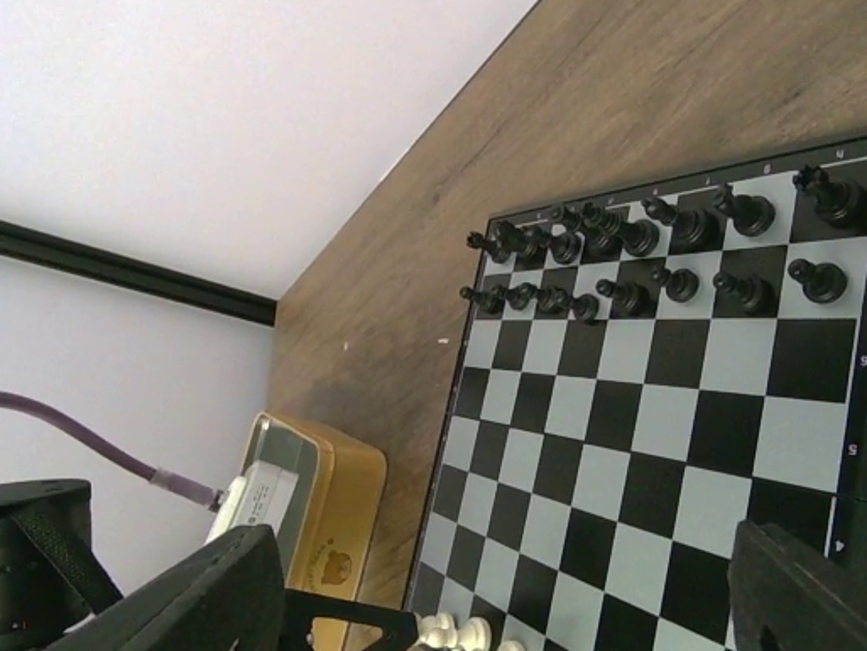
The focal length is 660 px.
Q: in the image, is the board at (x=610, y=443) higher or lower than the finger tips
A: Higher.
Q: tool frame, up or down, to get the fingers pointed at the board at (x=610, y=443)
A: Down.
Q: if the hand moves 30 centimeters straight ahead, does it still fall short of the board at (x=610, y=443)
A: No.
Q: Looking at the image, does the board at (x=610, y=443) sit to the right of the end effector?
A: Yes.
